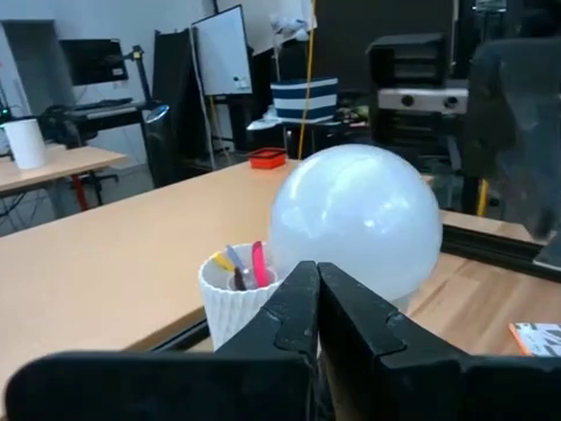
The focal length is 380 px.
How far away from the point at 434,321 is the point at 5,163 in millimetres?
2467

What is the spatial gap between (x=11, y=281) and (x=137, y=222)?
317 mm

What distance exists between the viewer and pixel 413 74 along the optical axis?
0.186m

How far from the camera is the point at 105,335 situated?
21.38 inches

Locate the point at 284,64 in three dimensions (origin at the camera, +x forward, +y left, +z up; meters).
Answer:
(3.567, -0.036, 1.368)

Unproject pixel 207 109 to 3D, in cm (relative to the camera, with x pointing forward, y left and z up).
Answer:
(379.0, 73.5, 101.4)

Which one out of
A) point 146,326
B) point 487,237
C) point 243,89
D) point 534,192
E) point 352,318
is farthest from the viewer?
point 243,89

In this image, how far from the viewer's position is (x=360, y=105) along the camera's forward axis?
89.70 inches

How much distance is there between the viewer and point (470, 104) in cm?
16.2

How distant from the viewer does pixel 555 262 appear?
1.831ft

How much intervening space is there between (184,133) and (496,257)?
3.412 m

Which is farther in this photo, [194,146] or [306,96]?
[194,146]

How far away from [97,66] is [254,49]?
1596 mm

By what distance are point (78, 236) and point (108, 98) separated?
2390 millimetres

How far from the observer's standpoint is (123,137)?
135.61 inches

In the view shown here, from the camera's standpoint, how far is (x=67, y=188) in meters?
2.353

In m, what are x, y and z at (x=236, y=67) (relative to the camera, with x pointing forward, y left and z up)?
(3.539, 0.412, 1.339)

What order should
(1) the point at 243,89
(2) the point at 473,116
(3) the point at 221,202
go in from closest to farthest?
(2) the point at 473,116 < (3) the point at 221,202 < (1) the point at 243,89

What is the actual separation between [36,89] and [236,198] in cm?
351.0

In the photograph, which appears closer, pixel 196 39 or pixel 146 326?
pixel 146 326

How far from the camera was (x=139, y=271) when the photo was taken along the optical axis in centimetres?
72.2

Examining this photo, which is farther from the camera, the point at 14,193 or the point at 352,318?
the point at 14,193

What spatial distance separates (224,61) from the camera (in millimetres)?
3576
